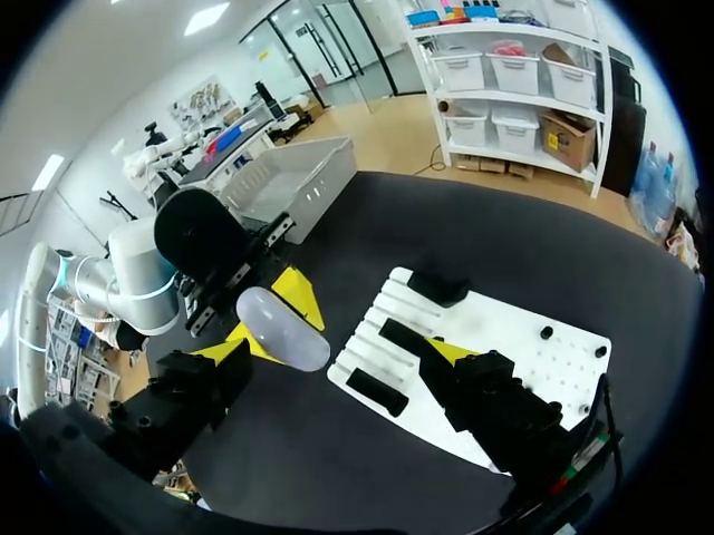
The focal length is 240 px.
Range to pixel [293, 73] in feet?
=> 10.5ft
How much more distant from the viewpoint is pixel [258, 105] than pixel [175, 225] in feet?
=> 10.3ft
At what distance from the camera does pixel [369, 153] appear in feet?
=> 6.8ft
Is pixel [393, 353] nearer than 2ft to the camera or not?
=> yes
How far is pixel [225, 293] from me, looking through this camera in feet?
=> 0.6ft
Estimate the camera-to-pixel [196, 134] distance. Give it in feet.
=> 4.1ft
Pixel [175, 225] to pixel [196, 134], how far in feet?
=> 5.5ft
